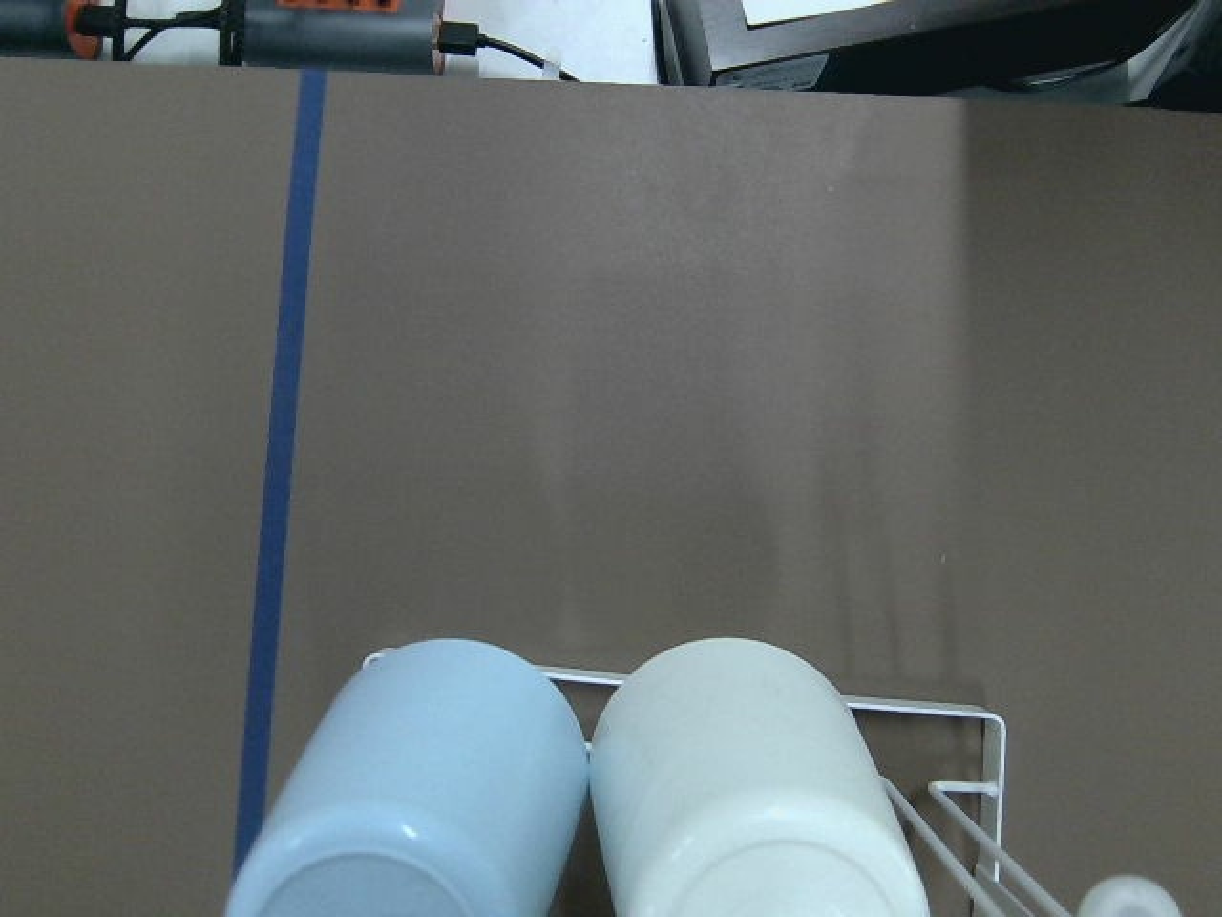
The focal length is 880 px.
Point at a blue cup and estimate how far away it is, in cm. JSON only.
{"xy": [430, 801], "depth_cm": 16.8}
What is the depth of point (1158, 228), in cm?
33.9
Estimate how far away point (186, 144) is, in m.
0.338
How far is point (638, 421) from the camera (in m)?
0.332
